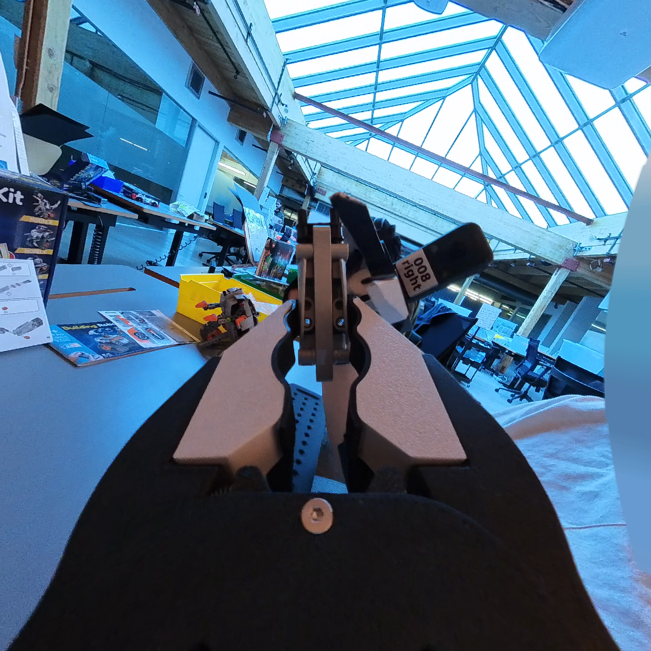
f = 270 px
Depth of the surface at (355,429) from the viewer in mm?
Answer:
73 millimetres
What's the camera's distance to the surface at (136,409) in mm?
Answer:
380 millimetres
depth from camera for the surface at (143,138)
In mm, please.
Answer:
4786 millimetres
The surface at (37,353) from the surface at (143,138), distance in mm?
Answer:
6163 millimetres
